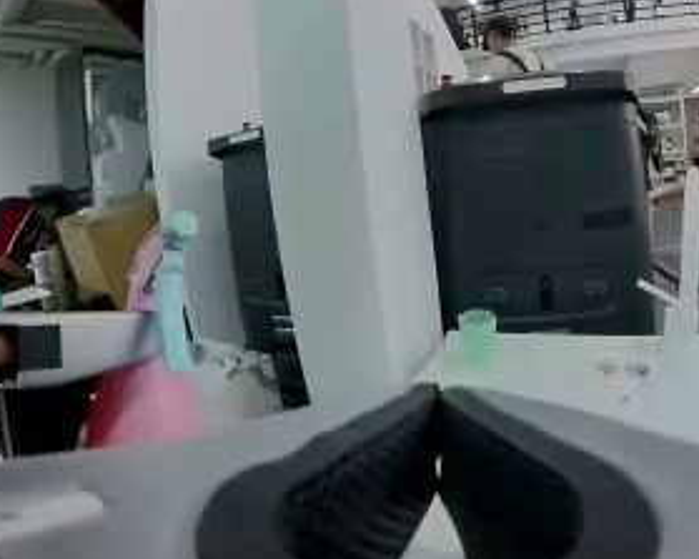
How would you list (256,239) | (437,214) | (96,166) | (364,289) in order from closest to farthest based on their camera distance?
(364,289) < (437,214) < (256,239) < (96,166)

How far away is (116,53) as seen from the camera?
176.2cm

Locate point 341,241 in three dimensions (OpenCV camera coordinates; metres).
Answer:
(-0.013, -0.063, 0.643)

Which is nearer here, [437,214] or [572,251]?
[572,251]

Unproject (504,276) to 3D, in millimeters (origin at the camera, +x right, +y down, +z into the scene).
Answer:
(350, 2, 817)

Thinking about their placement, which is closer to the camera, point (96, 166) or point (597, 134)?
point (597, 134)

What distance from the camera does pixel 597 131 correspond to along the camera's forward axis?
25.81 inches

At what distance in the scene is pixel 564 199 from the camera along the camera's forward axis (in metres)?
0.718

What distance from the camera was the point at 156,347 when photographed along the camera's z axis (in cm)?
21.6

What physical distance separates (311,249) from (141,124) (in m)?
1.841

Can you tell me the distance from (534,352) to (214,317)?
3.676ft

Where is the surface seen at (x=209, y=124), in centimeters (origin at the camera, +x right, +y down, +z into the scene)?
(-54.4, -55.9, 133.9)

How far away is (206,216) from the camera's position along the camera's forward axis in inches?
54.24

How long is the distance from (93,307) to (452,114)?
4.611ft

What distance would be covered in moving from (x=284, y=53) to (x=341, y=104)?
15.6 cm

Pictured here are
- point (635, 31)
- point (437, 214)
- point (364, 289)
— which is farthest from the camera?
point (635, 31)

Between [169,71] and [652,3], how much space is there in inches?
267.38

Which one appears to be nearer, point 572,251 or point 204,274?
point 572,251

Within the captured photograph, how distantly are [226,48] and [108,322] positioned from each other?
59.28 inches

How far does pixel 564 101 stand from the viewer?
650mm

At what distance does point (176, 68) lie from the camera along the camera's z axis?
121.7cm

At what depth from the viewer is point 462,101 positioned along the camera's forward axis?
690 millimetres

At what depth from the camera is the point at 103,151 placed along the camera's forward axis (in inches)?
72.68
